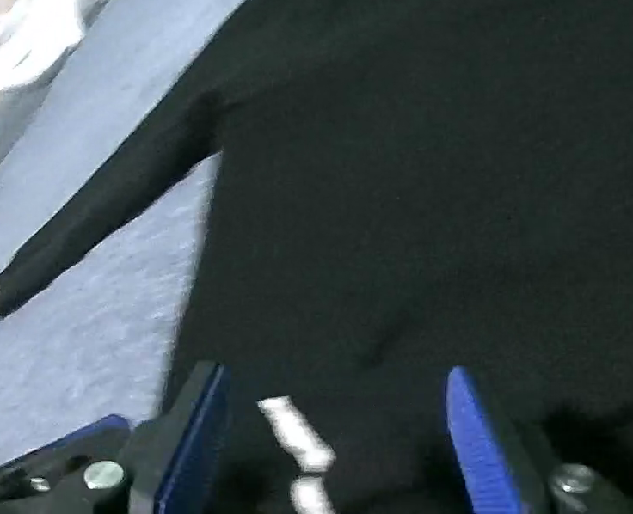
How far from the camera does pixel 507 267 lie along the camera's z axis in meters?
0.189

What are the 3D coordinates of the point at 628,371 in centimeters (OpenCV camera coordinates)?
(9.8, 3.7, 14.4)

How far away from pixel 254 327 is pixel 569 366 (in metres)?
0.156

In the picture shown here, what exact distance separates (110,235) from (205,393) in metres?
0.362

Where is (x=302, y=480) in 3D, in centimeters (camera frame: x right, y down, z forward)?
(-0.6, 9.2, 20.3)

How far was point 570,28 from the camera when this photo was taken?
207 mm

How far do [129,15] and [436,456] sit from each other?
3.027 ft

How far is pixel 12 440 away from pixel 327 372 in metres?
0.354

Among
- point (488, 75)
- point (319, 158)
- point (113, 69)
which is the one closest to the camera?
point (488, 75)

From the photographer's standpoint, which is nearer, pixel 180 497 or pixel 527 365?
pixel 180 497

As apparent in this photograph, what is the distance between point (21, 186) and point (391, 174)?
708 mm

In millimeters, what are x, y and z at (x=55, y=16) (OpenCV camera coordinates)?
(-656, -589, 1102)

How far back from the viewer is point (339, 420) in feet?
0.682

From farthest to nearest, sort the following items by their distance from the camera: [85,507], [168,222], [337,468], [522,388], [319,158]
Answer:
[168,222], [319,158], [337,468], [522,388], [85,507]

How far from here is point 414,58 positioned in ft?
0.871

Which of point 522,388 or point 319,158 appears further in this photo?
point 319,158

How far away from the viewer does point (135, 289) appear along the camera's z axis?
1.198 feet

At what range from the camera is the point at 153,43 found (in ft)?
2.116

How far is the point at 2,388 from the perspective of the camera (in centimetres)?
46.2

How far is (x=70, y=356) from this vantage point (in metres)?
0.389

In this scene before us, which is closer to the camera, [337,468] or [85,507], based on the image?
[85,507]

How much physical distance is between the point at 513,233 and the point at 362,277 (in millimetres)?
71

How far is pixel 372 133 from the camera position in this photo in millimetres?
262
